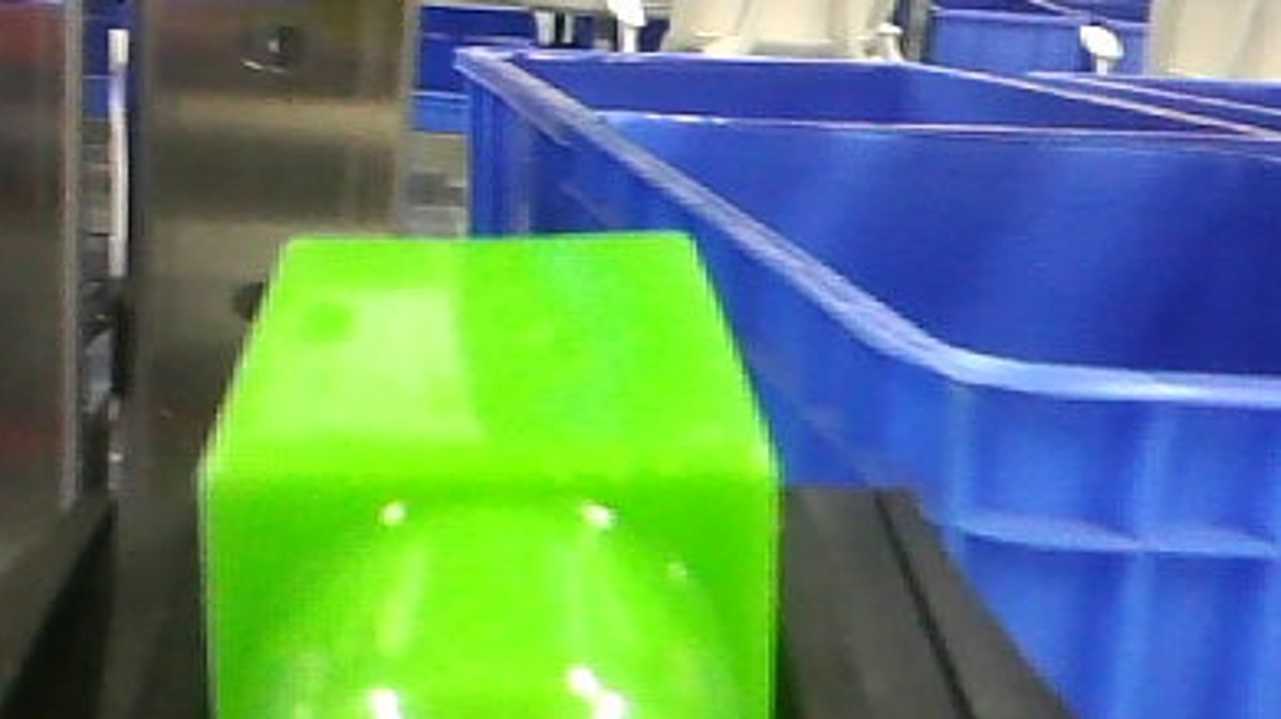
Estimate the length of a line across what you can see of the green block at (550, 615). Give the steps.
Actual span ≈ 3.2 cm
Edges: (208, 615), (776, 615)
Span in pixels = 776 - 208 = 568 px
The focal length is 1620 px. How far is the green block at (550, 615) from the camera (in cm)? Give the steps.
Depth = focal length · actual span / span in pixels = 1620 · 3.2 / 568 = 9.1 cm
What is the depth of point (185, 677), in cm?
10.0
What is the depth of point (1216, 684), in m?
0.29
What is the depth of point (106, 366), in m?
0.29
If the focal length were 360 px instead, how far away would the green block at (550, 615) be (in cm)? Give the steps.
Depth = focal length · actual span / span in pixels = 360 · 3.2 / 568 = 2.0 cm
